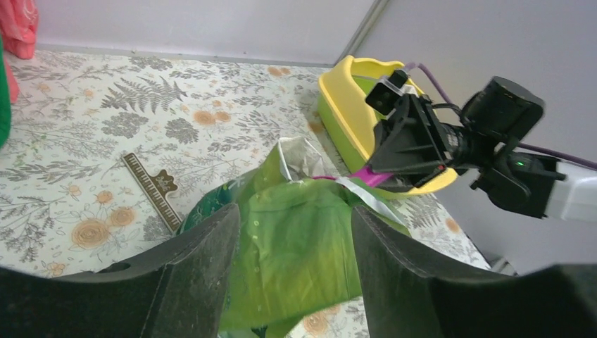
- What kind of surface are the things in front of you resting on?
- A table with a floral and leaf pattern
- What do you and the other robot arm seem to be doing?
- Handling or opening a bag
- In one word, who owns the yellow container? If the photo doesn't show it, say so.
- Unknown
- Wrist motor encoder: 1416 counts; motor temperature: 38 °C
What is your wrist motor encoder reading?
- My wrist motor encoder reads 1416 counts.
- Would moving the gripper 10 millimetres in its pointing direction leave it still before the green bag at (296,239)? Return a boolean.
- true
